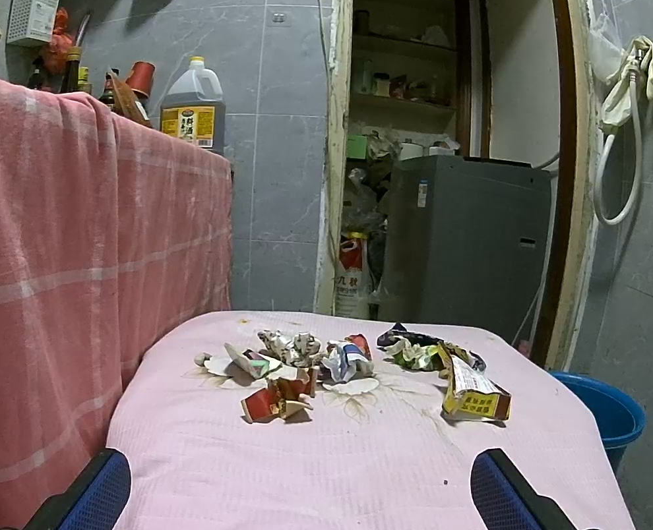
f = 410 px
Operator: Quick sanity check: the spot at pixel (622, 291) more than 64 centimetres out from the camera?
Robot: yes
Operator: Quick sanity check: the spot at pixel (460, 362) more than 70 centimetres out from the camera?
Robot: no
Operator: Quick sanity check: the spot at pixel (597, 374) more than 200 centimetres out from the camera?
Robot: no
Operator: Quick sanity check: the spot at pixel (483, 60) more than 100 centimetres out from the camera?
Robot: yes
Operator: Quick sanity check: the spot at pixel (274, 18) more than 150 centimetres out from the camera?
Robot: no
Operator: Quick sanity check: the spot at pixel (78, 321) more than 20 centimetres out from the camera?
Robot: yes
